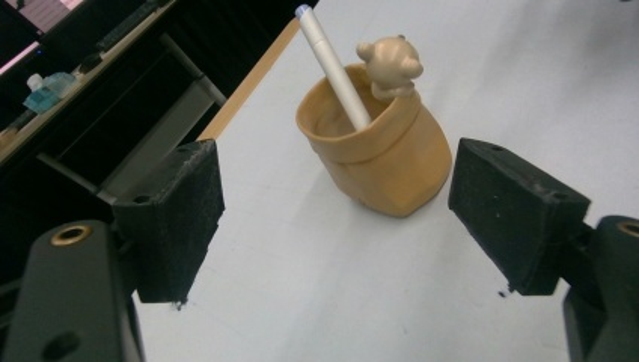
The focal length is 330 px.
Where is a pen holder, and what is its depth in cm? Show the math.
Pixel: (386, 162)
Edge pixels: (329, 171), (423, 109)
Size in pixels = sqrt((423 - 329)^2 + (171 - 109)^2) = 113 px
Actual size ≈ 6.7 cm
Distance = focal length * actual size / size in pixels = 330 * 6.7 / 113 = 19.6 cm
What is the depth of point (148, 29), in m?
1.011
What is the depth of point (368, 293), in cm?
20.1
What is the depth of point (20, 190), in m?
1.201
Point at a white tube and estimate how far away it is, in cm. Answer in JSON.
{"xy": [309, 24], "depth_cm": 21.5}
